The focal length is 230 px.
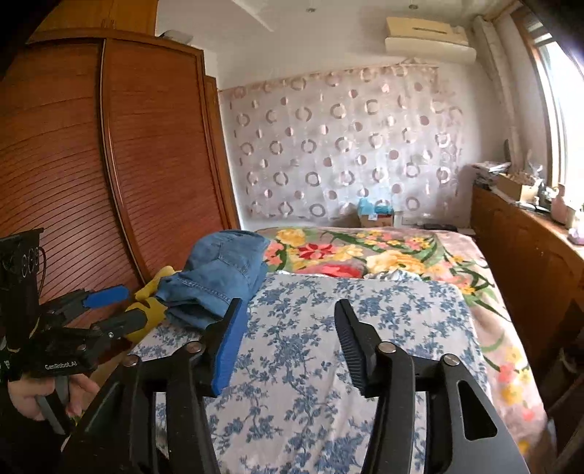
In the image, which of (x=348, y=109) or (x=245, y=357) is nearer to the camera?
(x=245, y=357)

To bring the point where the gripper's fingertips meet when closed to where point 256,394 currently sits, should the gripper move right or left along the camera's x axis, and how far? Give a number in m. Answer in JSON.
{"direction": "left", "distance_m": 0.052}

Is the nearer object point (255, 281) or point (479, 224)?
point (255, 281)

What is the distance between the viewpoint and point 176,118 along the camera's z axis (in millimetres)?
904

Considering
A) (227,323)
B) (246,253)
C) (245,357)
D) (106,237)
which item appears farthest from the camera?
(106,237)

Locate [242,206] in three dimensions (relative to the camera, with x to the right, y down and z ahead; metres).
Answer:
(-0.520, -0.464, 2.352)

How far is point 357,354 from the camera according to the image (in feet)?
0.251

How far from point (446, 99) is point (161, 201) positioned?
7.251 ft

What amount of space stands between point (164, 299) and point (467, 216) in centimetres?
229.5

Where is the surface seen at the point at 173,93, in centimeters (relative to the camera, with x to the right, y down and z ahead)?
(-59.8, -79.2, 83.8)

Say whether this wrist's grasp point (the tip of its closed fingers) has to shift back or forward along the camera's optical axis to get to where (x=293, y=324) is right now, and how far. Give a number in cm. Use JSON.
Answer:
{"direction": "forward", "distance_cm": 28.1}

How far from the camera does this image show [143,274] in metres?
0.806

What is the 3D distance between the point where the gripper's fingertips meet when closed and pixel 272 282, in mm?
426

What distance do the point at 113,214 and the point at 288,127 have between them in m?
1.651

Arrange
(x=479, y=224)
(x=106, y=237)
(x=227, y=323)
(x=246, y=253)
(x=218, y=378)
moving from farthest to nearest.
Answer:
(x=479, y=224), (x=106, y=237), (x=246, y=253), (x=227, y=323), (x=218, y=378)

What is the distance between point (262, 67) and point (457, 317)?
229.4 centimetres

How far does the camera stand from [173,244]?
98.1cm

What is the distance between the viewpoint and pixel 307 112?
5.663 feet

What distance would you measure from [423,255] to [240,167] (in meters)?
1.843

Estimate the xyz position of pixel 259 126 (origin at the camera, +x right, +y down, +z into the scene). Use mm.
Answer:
(-295, -1154, 1898)

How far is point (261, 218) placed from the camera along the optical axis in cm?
234.9

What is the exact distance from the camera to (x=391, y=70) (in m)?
1.328

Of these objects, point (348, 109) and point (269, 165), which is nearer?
point (348, 109)

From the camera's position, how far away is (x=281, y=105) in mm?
1750

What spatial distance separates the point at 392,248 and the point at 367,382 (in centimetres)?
120.0

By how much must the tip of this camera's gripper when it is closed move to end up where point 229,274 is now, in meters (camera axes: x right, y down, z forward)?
(-0.119, 0.009, 0.291)

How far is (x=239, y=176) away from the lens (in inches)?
86.52
